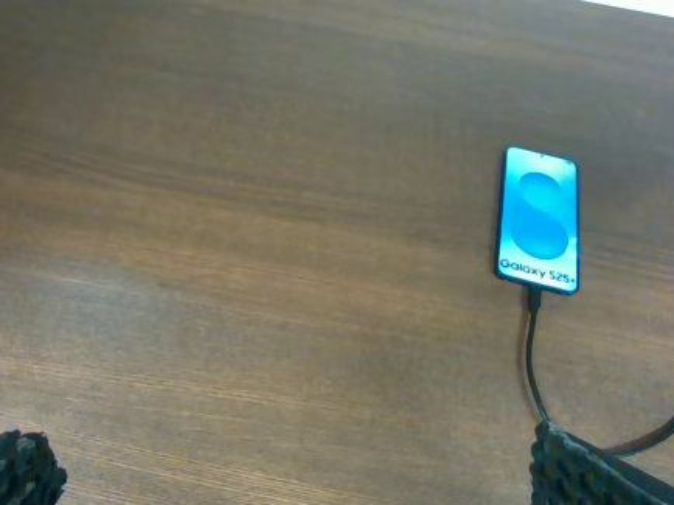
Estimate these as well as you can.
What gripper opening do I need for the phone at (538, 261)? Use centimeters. roughly 7.6 cm
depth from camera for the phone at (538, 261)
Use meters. roughly 0.457 m
